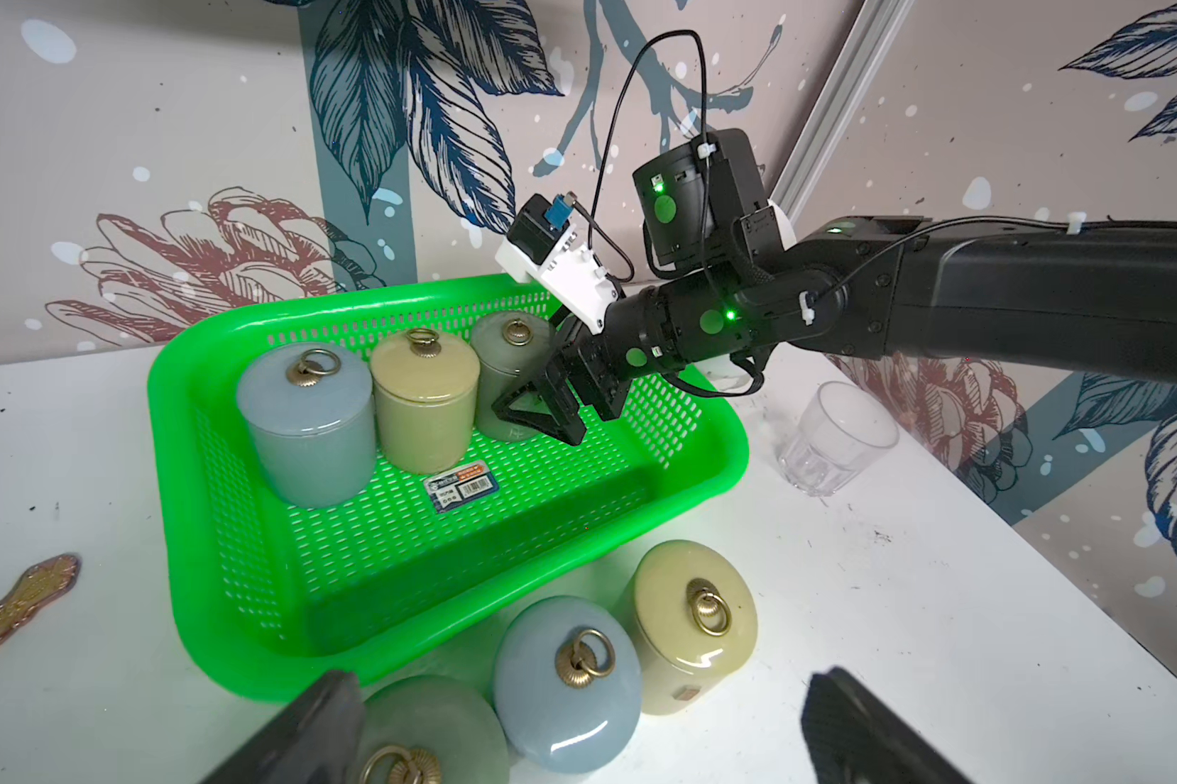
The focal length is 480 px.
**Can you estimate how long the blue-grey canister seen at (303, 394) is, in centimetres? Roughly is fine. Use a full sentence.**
In real life, the blue-grey canister seen at (303, 394) is about 11 centimetres long.

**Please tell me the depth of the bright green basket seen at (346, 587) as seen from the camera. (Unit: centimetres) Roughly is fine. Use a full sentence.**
The bright green basket seen at (346, 587) lies at roughly 33 centimetres from the camera.

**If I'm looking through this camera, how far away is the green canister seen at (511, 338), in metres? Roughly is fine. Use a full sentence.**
Along the camera's viewing axis, the green canister seen at (511, 338) is 0.39 metres out.

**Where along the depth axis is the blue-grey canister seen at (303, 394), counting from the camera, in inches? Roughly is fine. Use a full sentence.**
Measured from the camera, the blue-grey canister seen at (303, 394) is 12 inches away.

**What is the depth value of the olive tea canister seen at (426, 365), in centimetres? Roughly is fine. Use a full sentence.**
From the viewpoint of this photo, the olive tea canister seen at (426, 365) is 35 centimetres away.

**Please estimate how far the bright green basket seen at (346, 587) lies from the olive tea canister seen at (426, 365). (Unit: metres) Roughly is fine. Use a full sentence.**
The bright green basket seen at (346, 587) and the olive tea canister seen at (426, 365) sit about 0.15 metres from each other.

